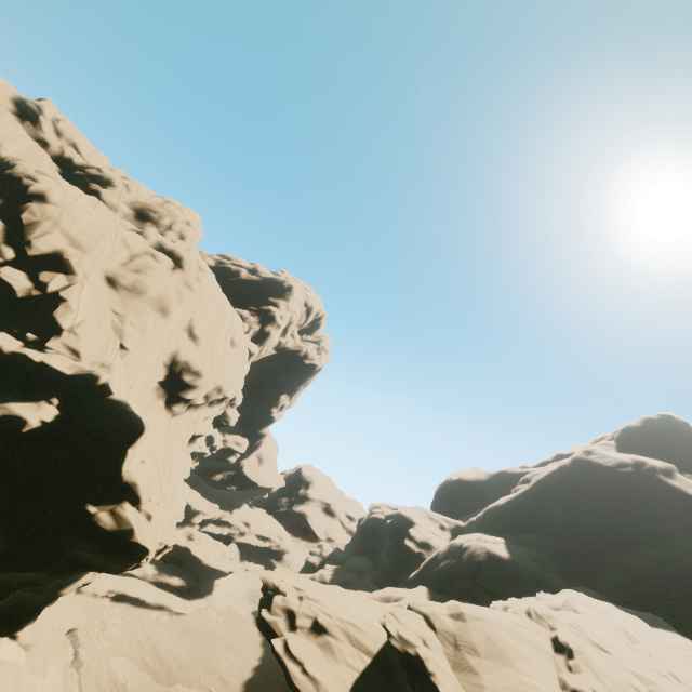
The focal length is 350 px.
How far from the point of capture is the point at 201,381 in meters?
26.6

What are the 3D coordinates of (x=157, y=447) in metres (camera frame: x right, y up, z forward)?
(-12.18, -6.52, 22.33)

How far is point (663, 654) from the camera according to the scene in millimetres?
18891

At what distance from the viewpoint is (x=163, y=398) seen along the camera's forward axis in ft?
80.5

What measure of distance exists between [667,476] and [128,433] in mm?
55948

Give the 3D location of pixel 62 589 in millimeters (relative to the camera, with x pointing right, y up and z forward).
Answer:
(-20251, -17397, 24688)

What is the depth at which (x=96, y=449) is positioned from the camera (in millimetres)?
14531

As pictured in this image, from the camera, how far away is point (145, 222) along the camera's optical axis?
33.6 metres

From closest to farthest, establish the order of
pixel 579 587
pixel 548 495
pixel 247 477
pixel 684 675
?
pixel 684 675
pixel 579 587
pixel 548 495
pixel 247 477

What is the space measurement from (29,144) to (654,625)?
210 feet

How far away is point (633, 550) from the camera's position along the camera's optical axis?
121 ft

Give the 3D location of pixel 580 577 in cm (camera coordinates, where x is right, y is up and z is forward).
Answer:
(2488, -2465, 3678)

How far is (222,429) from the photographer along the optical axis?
182 ft

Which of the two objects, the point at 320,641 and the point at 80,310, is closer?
the point at 320,641

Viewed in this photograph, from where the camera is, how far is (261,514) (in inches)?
2830

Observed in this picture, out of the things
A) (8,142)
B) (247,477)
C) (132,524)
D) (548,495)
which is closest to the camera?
(132,524)

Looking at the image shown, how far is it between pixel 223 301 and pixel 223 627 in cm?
3711

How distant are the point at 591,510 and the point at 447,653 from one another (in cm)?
3659

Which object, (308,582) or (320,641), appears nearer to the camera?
(320,641)

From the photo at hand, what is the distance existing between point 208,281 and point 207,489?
50.9m

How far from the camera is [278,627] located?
17703 millimetres

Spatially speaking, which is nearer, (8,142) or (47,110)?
(8,142)

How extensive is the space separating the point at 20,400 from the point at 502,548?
144 ft
